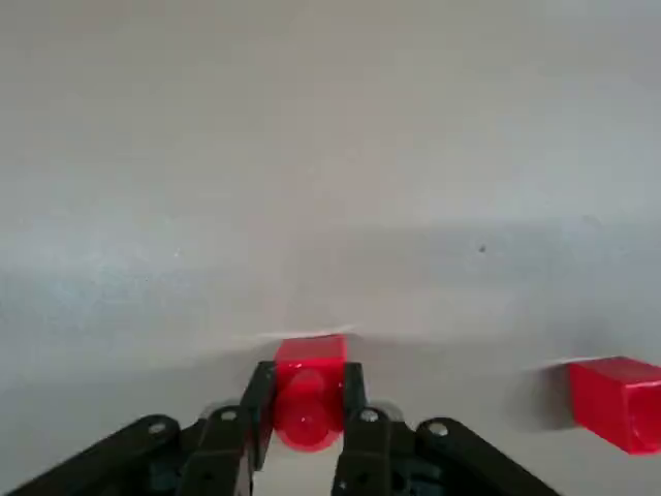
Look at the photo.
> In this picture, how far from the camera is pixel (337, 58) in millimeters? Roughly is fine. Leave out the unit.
207
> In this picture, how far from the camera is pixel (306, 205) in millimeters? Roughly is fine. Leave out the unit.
202
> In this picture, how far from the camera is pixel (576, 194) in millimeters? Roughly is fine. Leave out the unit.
208
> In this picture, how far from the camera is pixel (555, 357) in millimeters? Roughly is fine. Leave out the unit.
203
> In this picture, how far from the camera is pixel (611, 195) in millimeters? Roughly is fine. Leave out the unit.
209
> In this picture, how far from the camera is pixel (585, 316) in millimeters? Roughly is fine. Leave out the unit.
205
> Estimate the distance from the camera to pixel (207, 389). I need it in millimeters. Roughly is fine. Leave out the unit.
196
